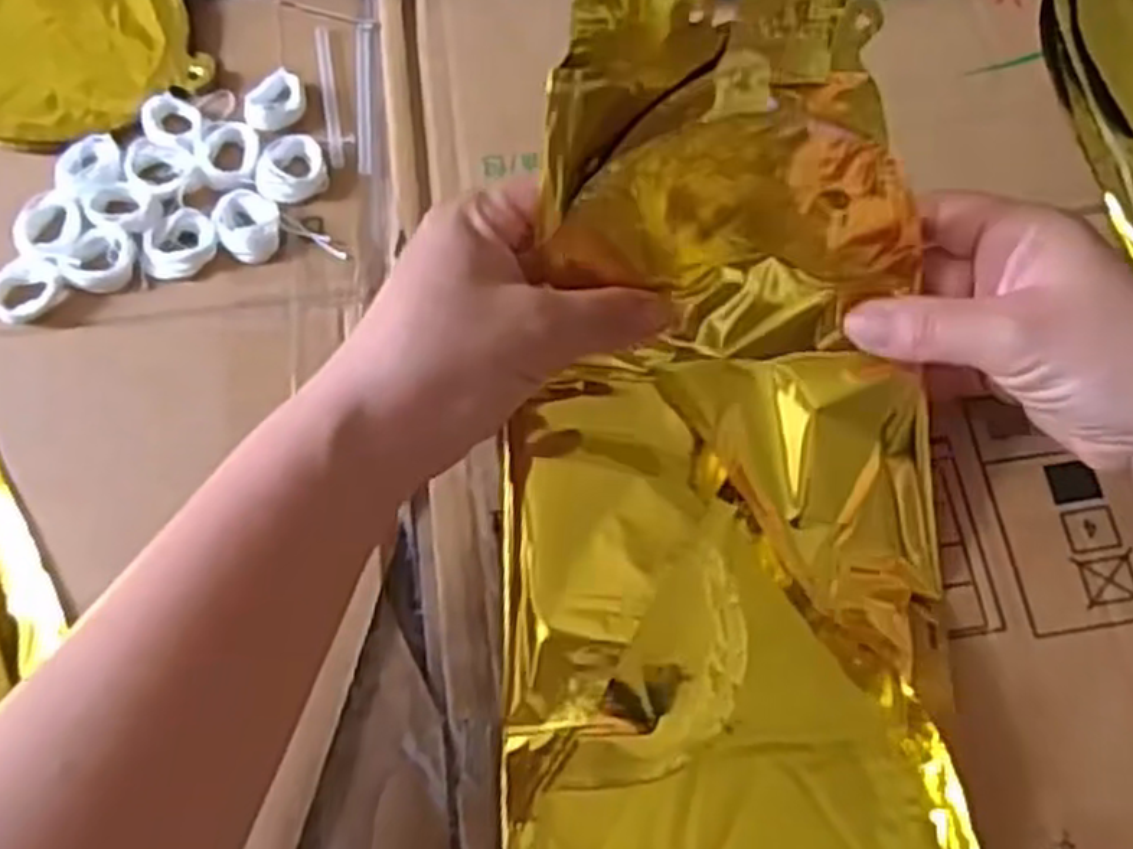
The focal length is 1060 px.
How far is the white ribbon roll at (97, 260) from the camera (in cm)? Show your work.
Edge pixels: (55, 260), (137, 260)
True size ≈ 3.2 cm
Size in pixels = 137 - 55 = 82 px
Distance from the camera = focal length * true size / size in pixels = 1060 * 3.2 / 82 = 41.4 cm
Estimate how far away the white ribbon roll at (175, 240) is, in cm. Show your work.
Edge pixels: (141, 245), (217, 245)
True size ≈ 3.1 cm
Size in pixels = 217 - 141 = 76 px
Distance from the camera = focal length * true size / size in pixels = 1060 * 3.1 / 76 = 43.2 cm
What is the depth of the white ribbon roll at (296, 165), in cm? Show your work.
Edge pixels: (254, 173), (329, 173)
True size ≈ 3.1 cm
Size in pixels = 329 - 254 = 75 px
Distance from the camera = focal length * true size / size in pixels = 1060 * 3.1 / 75 = 43.8 cm
